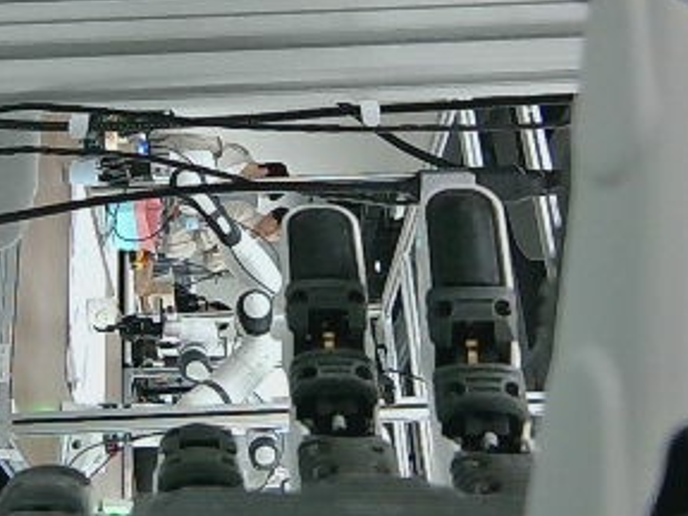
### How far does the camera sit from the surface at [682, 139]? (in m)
0.082 meters.

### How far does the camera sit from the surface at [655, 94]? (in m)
0.084 meters.

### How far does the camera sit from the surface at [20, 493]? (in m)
0.194 meters.

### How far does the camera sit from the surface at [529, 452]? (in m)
0.222 meters.

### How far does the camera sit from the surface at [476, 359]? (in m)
0.224 meters.

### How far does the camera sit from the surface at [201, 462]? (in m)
0.219 meters.

